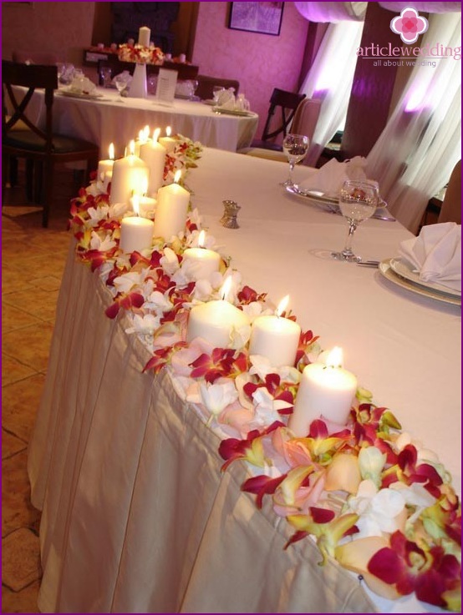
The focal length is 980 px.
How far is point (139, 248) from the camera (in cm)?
186.7
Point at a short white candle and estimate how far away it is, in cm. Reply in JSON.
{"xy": [323, 395], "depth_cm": 132.8}
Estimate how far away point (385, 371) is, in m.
1.573
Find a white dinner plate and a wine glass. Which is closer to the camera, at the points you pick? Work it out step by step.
White dinner plate: at (332, 202), depth ≈ 253.2 cm
Wine glass: at (356, 211), depth ≈ 203.1 cm
Depths: 203.1 < 253.2
Closer: wine glass
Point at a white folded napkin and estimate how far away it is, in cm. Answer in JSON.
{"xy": [436, 254], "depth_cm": 189.0}
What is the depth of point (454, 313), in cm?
184.2
